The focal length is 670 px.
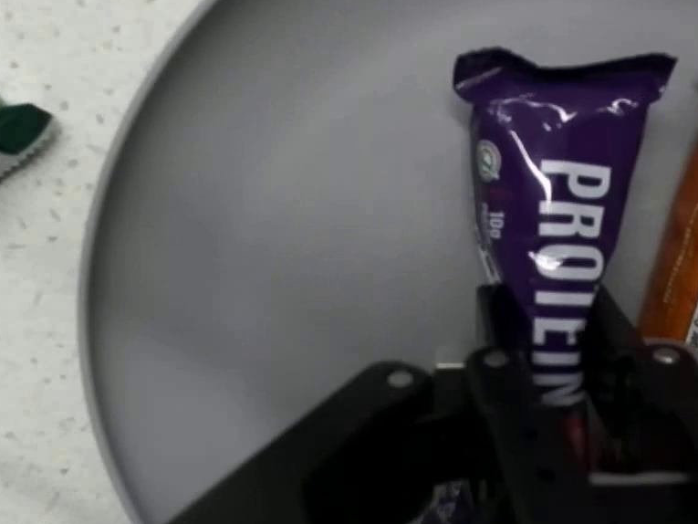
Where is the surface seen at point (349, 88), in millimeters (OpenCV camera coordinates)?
(0, -45, 173)

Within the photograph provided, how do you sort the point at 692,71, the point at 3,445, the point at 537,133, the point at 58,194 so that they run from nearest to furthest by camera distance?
the point at 537,133 < the point at 692,71 < the point at 58,194 < the point at 3,445

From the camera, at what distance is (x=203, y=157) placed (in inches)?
7.00

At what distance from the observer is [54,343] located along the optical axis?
207mm

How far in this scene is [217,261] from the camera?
18.9 cm

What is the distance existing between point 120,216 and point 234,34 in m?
0.055

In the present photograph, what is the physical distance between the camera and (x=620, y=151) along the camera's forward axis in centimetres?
13.5

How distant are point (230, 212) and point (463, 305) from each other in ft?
0.227

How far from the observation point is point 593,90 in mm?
135

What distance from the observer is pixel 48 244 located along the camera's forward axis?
198 mm

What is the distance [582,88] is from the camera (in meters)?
0.136

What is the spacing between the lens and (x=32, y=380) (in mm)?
212

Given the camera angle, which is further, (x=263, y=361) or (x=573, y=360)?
(x=263, y=361)

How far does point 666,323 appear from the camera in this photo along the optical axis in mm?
162

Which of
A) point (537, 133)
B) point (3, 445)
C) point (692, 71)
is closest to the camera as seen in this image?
point (537, 133)

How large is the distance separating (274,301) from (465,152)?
0.223 ft

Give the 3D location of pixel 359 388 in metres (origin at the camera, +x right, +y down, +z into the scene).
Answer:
(0.002, 0.022, 0.118)

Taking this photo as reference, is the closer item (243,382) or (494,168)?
(494,168)

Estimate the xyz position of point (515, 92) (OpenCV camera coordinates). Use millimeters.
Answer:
(35, -36, 138)

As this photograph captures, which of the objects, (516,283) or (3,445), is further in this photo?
(3,445)

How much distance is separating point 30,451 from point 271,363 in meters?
0.084

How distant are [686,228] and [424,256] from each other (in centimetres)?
6.8

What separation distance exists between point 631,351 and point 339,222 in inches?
3.43
